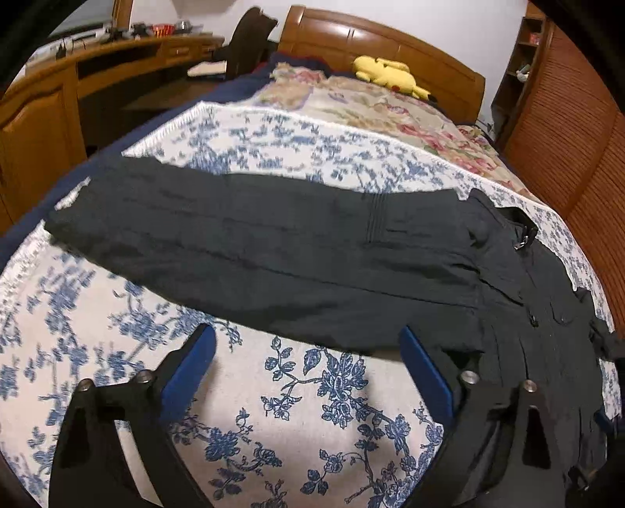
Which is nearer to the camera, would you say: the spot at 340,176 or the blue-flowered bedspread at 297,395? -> That would be the blue-flowered bedspread at 297,395.
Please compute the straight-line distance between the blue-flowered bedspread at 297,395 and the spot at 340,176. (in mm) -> 233 millimetres or so.
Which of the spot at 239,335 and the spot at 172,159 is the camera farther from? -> The farther one is the spot at 172,159.
